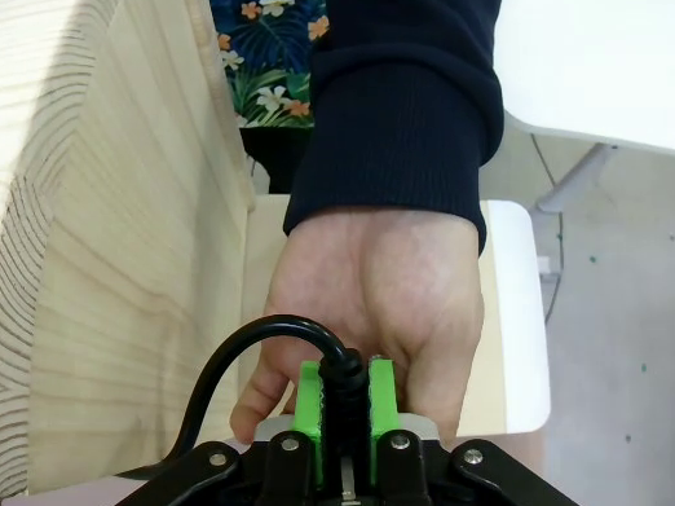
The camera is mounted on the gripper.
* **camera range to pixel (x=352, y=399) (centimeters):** 12.3
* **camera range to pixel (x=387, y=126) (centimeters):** 19.5
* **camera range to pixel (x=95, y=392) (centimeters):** 11.5
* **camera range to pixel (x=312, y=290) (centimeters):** 19.2
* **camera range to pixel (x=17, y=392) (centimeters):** 7.7
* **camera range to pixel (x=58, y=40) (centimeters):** 8.8
